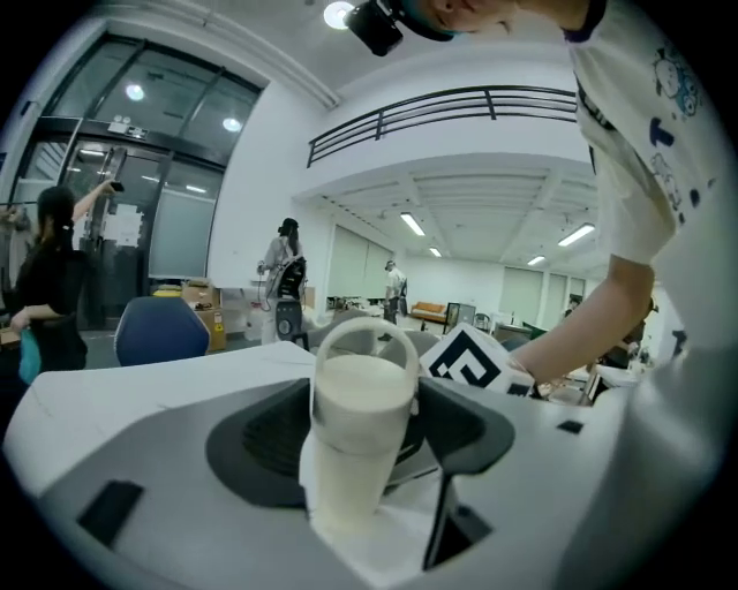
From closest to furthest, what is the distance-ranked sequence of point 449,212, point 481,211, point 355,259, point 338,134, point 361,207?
point 338,134 → point 481,211 → point 449,212 → point 361,207 → point 355,259

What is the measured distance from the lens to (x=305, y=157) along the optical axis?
270.3 centimetres

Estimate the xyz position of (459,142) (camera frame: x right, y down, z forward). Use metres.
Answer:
(0.932, -1.525, 1.283)

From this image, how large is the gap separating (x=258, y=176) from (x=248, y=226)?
83.6cm

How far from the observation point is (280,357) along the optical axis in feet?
1.390

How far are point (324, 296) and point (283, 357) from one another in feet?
11.211

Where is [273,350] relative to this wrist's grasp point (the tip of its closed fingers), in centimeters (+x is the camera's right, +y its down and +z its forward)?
(-27.5, 11.2, 34.2)

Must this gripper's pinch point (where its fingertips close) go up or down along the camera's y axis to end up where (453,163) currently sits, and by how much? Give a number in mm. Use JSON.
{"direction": "up", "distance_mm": 1425}

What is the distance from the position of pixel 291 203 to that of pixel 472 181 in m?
2.936

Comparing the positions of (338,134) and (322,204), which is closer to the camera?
(338,134)

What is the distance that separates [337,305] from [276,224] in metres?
2.267

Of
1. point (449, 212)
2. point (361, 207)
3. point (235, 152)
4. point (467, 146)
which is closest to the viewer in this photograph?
point (467, 146)

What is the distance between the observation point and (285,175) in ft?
8.277

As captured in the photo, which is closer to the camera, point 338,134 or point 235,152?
point 235,152

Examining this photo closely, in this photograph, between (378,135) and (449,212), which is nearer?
(378,135)

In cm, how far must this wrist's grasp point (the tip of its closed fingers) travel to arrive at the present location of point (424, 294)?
625.0

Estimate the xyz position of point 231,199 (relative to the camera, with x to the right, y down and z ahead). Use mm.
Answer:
(-1980, -1376, 1968)

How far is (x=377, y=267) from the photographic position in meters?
5.613

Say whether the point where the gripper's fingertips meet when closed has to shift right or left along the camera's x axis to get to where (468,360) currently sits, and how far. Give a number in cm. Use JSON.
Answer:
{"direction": "right", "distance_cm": 7.6}

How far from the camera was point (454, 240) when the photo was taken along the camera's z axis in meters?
4.544

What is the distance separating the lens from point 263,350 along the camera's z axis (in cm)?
43.6

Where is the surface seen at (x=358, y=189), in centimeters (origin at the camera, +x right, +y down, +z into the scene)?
(-15.2, -184.8, 279.5)

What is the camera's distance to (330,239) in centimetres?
363.1

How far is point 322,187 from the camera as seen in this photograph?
238.3 centimetres

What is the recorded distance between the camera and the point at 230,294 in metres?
1.993

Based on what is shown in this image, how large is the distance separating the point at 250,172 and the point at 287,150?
847 mm

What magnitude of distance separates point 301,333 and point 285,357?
0.624m
